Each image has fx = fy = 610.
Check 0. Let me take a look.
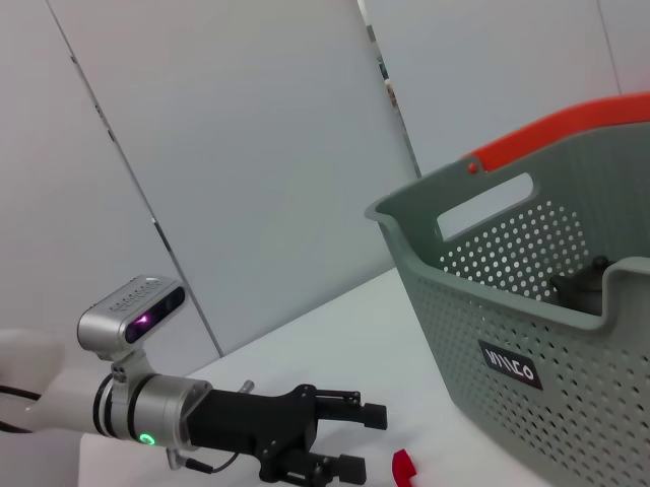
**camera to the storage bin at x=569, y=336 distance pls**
around 31.7 centimetres

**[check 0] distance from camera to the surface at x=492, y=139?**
around 76.4 centimetres

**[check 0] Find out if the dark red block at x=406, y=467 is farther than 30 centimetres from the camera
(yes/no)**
yes

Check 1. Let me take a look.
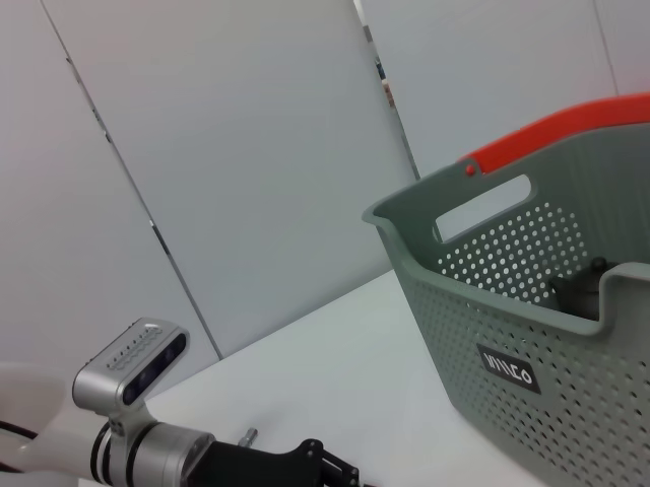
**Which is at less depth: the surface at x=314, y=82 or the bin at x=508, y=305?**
the bin at x=508, y=305

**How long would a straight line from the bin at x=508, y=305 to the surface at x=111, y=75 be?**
around 63.5 centimetres

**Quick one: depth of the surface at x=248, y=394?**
around 73.4 centimetres

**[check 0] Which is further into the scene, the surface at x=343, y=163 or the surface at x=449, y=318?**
the surface at x=343, y=163

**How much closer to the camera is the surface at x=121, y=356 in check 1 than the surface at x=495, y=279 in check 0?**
14.5 centimetres

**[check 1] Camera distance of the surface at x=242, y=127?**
around 85.1 centimetres

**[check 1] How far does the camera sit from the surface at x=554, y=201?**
around 59.1 centimetres

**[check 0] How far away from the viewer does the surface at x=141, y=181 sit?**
around 81.7 centimetres

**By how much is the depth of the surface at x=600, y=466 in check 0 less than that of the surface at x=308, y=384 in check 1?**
34.9 centimetres

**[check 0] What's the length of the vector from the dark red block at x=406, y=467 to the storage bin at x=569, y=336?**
around 21.7 centimetres

